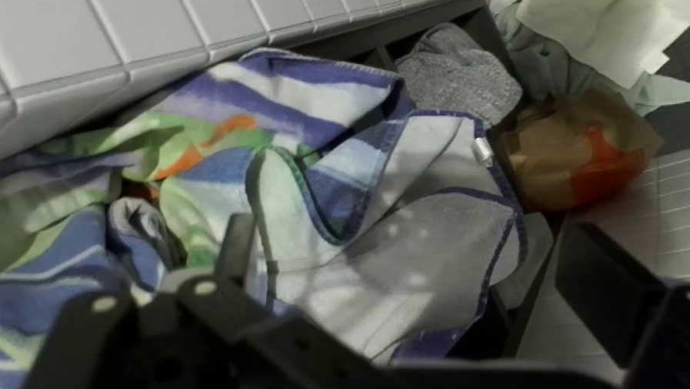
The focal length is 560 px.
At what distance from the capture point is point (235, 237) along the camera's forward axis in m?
0.137

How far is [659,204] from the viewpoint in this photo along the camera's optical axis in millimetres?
1071

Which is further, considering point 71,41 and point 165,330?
point 71,41

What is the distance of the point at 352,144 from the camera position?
473mm

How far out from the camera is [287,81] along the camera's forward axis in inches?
18.13

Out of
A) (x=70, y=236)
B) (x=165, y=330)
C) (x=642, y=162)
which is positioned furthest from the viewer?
(x=642, y=162)

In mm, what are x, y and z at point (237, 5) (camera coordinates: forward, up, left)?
(440, 150, 86)

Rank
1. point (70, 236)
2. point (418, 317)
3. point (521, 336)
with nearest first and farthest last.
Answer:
point (70, 236) → point (418, 317) → point (521, 336)

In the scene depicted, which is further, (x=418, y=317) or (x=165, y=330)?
(x=418, y=317)

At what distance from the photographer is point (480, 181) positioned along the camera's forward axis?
2.088 ft

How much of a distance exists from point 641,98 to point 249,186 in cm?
112.6

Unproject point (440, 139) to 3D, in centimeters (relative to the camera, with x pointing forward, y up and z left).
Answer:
(54.1, 5.3, -9.0)

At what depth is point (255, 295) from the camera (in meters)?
0.412

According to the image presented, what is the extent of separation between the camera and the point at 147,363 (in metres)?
0.110

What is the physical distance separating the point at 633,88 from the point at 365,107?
960 mm

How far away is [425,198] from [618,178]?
2.207 ft

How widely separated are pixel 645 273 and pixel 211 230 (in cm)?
35.3

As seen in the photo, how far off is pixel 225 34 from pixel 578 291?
0.335m

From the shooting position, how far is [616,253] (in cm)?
14.0

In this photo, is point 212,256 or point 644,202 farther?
point 644,202

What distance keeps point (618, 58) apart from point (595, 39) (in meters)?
0.061

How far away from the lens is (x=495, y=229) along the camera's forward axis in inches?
20.92

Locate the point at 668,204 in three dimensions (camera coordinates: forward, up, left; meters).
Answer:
(1.057, -0.018, -0.579)
